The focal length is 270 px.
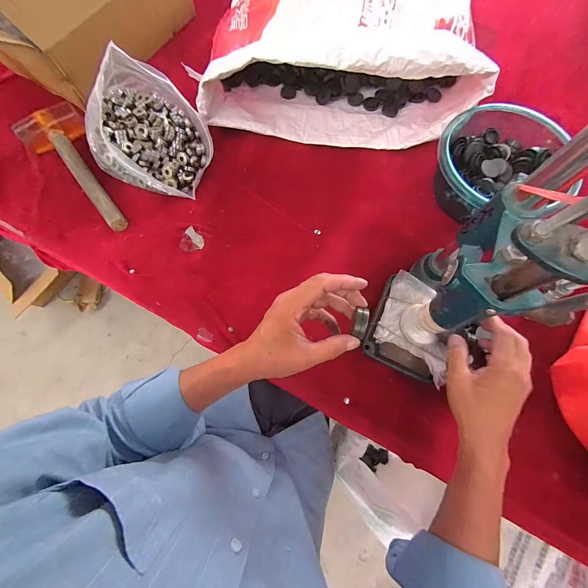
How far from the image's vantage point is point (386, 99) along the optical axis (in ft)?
1.887

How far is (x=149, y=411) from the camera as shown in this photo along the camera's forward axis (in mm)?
308

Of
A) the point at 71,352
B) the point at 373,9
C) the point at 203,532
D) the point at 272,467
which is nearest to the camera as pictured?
the point at 203,532

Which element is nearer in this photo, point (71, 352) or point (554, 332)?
point (554, 332)

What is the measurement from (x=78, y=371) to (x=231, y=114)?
1150 millimetres

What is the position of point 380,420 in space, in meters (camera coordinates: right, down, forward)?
(0.127, 0.186, 0.406)

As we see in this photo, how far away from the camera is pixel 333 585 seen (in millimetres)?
917

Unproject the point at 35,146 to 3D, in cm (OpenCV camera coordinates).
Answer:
(-49.2, -28.1, 52.3)

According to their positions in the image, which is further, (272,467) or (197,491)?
(272,467)

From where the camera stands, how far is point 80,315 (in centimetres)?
116.3

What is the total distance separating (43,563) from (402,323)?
398 millimetres

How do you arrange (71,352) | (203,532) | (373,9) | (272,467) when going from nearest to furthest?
1. (203,532)
2. (272,467)
3. (373,9)
4. (71,352)

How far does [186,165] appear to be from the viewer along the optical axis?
0.498 meters

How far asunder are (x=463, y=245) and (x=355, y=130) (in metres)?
0.342

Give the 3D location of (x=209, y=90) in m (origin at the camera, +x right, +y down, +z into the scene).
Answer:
(-0.147, -0.353, 0.476)

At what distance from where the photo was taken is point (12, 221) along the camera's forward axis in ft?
1.621

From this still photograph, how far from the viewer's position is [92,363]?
44.13 inches

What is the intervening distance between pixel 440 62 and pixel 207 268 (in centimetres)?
48.1

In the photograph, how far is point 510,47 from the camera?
63.9 cm

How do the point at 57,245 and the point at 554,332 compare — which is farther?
the point at 57,245

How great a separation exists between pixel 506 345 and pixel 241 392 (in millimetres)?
389

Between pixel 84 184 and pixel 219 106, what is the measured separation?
28.3 centimetres

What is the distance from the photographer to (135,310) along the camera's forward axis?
1187 mm
